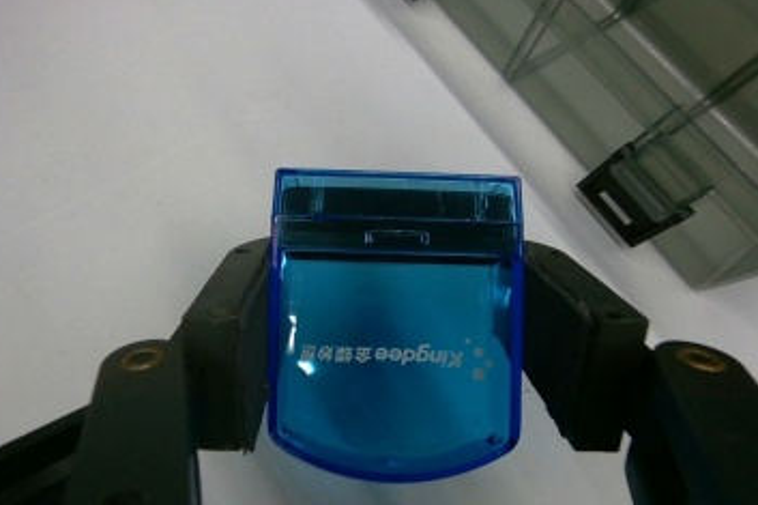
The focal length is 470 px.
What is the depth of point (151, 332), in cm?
13.3
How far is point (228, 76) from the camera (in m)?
0.16
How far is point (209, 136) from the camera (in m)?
0.15
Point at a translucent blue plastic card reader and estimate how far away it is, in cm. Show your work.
Position in the image: (396, 284)
Opposite edges: (270, 324), (521, 328)
Apparent size = √((521 - 270)² + (328 - 324)²) = 251 px
Real size ≈ 4.4 cm
Depth = focal length · real size / apparent size = 470 · 4.4 / 251 = 8.2 cm
